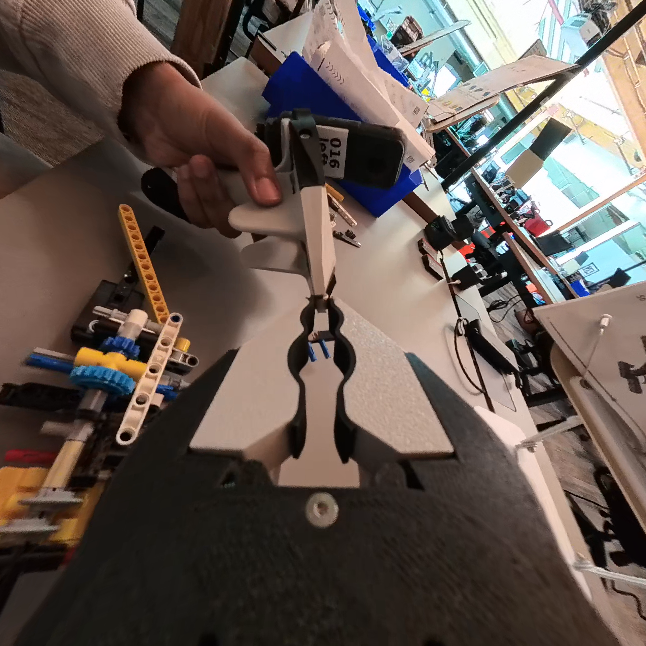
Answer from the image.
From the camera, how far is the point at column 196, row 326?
Around 204 mm.

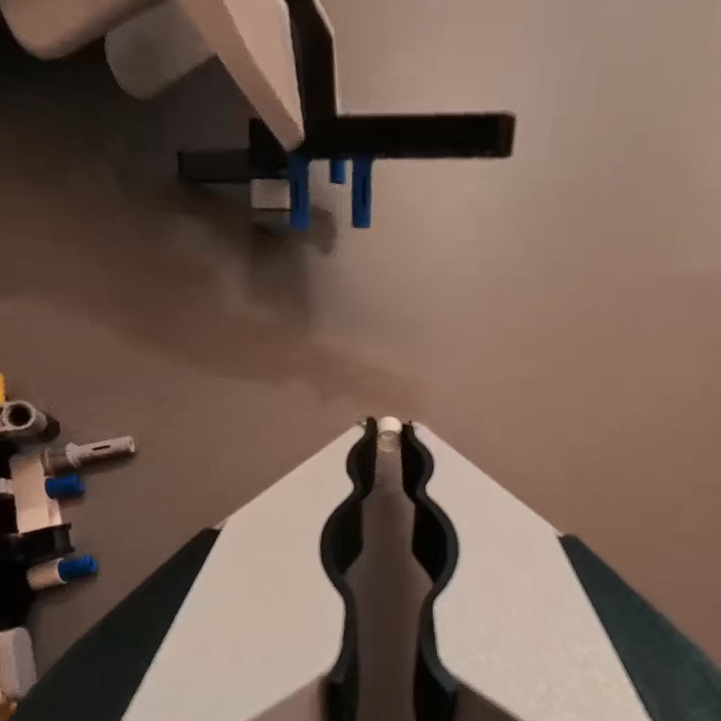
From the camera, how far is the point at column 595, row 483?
Around 168 mm.

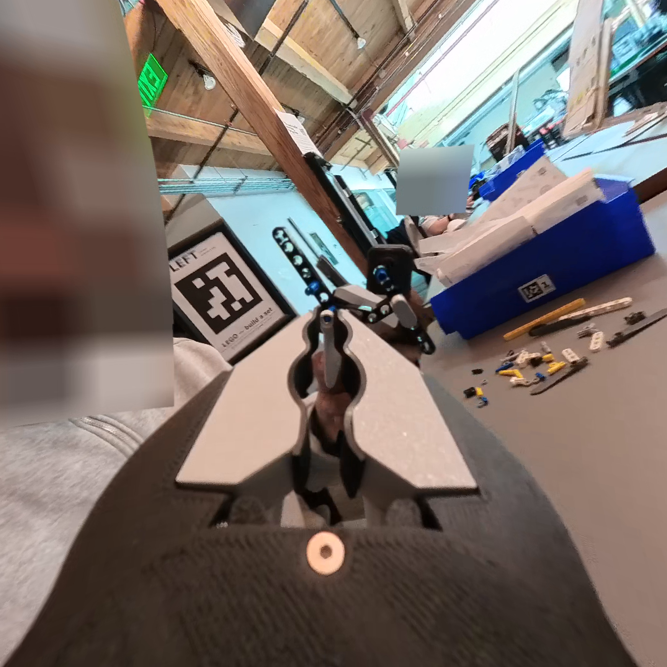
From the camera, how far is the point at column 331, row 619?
Around 42 mm.

